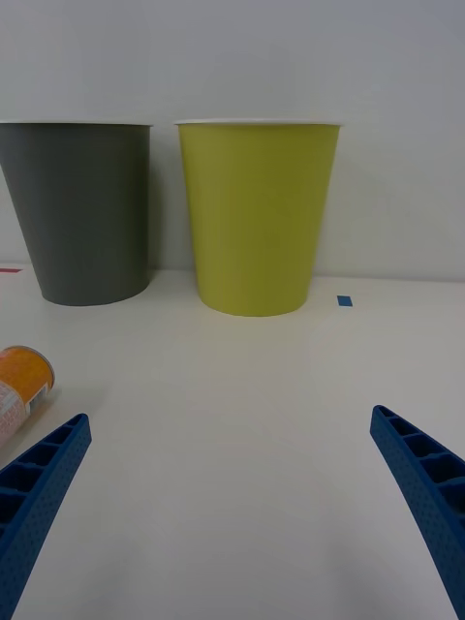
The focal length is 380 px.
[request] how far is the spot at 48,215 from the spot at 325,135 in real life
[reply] 13 inches.
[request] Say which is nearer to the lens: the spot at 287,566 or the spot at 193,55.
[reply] The spot at 287,566.
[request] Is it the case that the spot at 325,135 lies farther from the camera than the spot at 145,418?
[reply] Yes.
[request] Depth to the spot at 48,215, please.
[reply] 18 inches.
